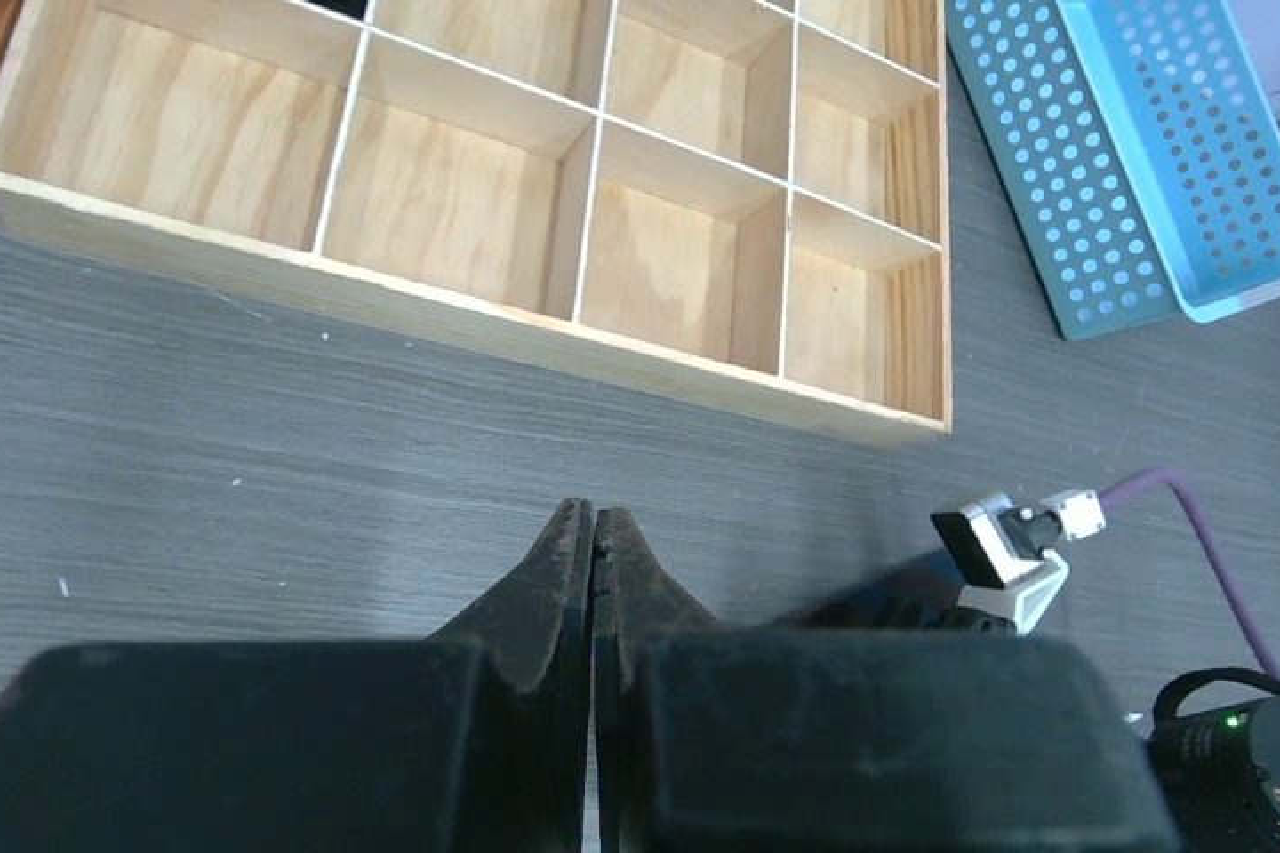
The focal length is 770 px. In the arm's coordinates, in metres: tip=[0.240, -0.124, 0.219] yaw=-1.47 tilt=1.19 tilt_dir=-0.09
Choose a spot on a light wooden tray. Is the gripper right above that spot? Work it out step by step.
Light wooden tray: pixel (578, 208)
Going straight down, the gripper lands at: (396, 589)
Offset right in the image ~ 0.063 m
Offset up in the image ~ 0.173 m
Image right, in the arm's axes = (cos(yaw), sin(yaw)) = (cos(-1.47), sin(-1.47)) = (0.101, -0.995)
Image up, in the arm's axes = (-sin(yaw), cos(yaw)) = (0.995, 0.101)
Move = offset right * image right + offset up * image up = 0.063 * (0.101, -0.995) + 0.173 * (0.995, 0.101) = (0.178, -0.045) m
Goal = tip + move = (0.240, -0.124) + (0.178, -0.045) = (0.418, -0.169) m
Distance to move = sqrt(0.178**2 + (-0.045)**2) = 0.184 m
Lined up (within 0.02 m)? 0.184 >= 0.02, so no
